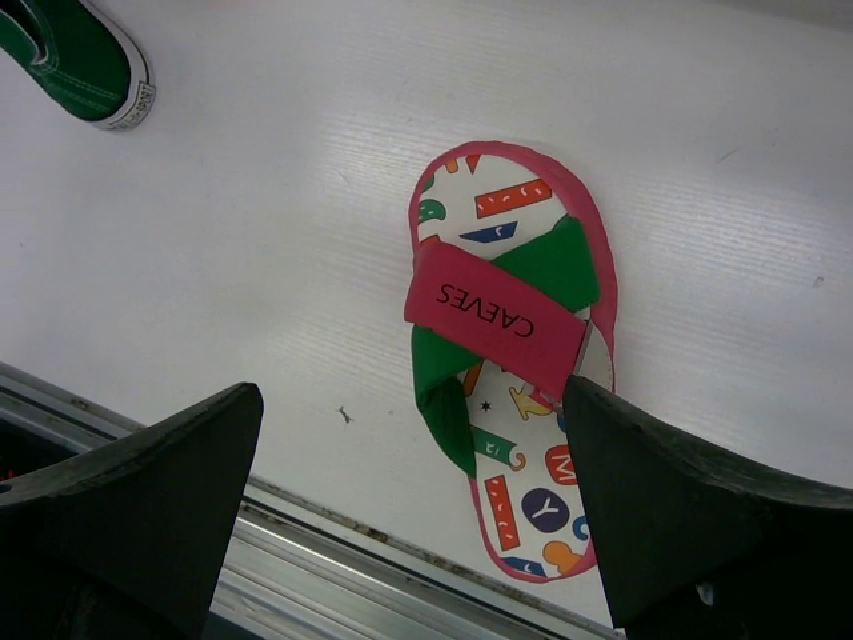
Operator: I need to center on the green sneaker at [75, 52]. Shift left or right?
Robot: Left.
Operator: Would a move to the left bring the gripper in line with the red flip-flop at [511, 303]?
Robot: No.
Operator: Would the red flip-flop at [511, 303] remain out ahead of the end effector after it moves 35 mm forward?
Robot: Yes.
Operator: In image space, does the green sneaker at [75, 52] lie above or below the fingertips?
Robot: Above.
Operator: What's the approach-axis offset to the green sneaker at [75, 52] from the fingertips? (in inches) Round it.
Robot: 11 in.
